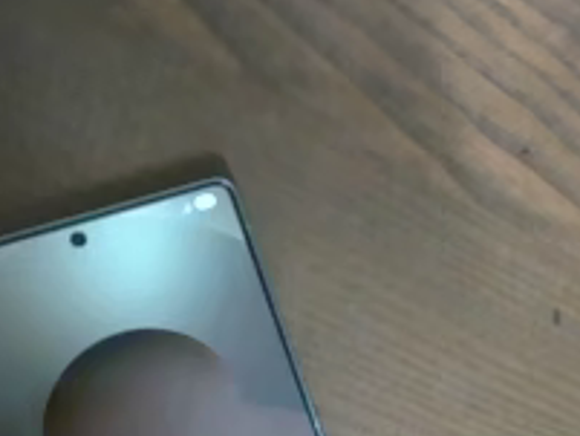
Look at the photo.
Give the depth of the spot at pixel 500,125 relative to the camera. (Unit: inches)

The spot at pixel 500,125 sits about 11.5in away.

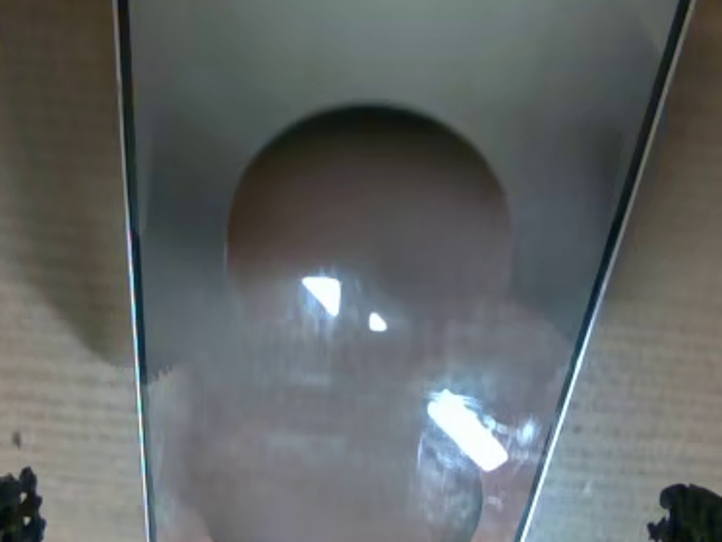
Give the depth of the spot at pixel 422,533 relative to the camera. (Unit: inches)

The spot at pixel 422,533 sits about 5.0in away.

